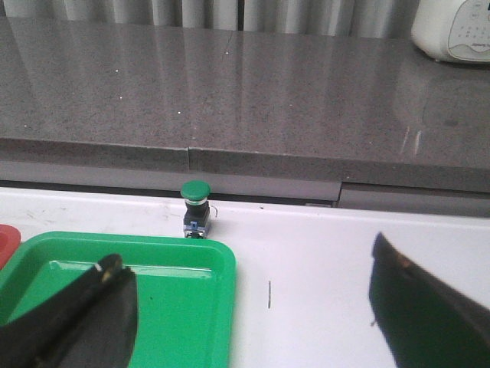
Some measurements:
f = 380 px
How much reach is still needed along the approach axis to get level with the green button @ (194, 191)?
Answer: 347 millimetres or so.
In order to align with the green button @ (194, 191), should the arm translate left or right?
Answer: I'd say left.
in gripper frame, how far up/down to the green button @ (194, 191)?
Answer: Shift 118 millimetres down.
